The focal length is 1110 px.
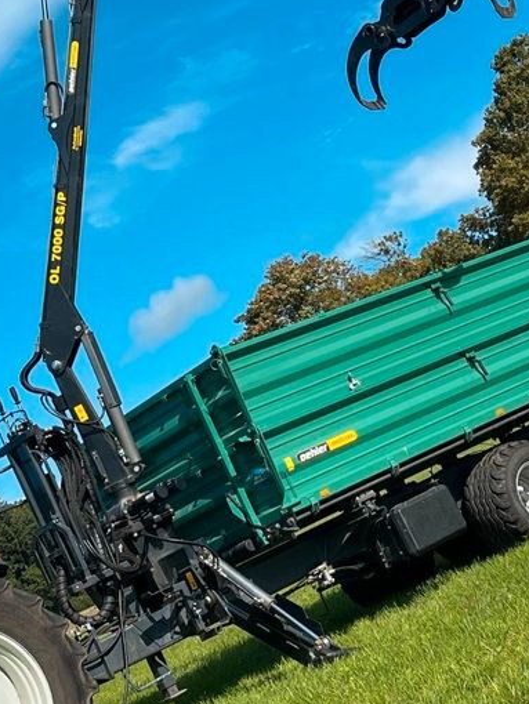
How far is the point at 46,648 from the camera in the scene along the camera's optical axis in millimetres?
6426

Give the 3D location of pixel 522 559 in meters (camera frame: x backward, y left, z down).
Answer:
(-7.99, -1.86, 1.49)

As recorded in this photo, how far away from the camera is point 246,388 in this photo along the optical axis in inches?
320

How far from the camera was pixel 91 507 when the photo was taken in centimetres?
781

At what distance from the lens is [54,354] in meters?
7.98

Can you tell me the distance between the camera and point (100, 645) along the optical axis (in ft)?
24.2

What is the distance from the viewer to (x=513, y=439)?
9.94 meters

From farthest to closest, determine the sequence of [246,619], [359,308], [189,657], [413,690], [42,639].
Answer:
[189,657], [359,308], [246,619], [42,639], [413,690]

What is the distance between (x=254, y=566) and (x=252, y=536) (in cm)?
25

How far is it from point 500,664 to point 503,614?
1138mm

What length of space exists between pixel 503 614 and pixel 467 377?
3.45m

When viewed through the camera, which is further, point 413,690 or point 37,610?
point 37,610

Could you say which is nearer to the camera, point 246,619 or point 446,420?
point 246,619

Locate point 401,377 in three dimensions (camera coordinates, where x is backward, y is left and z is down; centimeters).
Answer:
(-905, -112, 21)

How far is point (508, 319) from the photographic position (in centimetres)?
987

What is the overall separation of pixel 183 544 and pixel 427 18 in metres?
4.84

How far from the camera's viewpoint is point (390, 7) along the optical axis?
31.2 ft

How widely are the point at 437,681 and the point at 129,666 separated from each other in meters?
2.70

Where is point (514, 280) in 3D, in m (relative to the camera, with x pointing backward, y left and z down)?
(-10.00, -2.27, -0.65)

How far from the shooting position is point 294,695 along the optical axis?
6548mm

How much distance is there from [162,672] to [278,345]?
8.19ft

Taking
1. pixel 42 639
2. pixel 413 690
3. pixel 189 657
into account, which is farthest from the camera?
pixel 189 657
